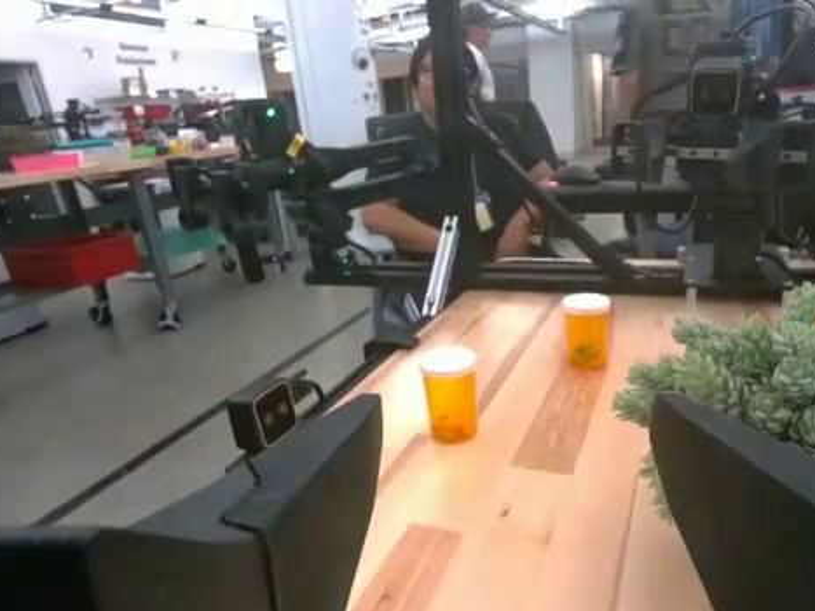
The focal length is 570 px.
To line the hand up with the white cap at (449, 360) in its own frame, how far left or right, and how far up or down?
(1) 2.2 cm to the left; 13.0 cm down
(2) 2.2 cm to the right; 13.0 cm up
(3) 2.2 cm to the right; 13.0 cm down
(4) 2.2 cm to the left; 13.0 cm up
1
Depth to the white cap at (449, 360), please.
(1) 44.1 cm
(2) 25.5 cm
1
